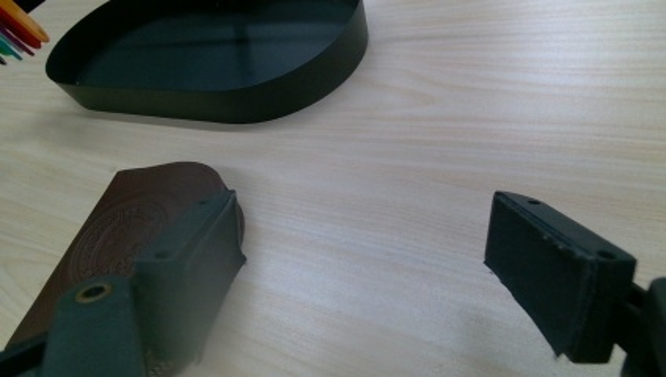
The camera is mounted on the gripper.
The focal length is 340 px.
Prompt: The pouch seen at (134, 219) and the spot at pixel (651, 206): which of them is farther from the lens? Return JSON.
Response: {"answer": "pouch seen at (134, 219)"}

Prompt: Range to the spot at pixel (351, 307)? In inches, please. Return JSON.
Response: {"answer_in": 5.7}

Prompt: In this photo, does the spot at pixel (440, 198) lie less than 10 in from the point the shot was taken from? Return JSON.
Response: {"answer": true}

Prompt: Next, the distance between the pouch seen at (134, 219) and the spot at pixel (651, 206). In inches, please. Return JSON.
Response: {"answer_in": 9.1}

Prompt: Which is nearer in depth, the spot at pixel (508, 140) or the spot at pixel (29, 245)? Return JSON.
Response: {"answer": "spot at pixel (508, 140)"}

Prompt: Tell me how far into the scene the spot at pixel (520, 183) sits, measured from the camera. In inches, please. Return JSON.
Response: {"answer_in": 6.3}

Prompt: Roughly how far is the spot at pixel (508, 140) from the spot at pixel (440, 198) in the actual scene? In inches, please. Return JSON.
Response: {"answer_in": 1.9}

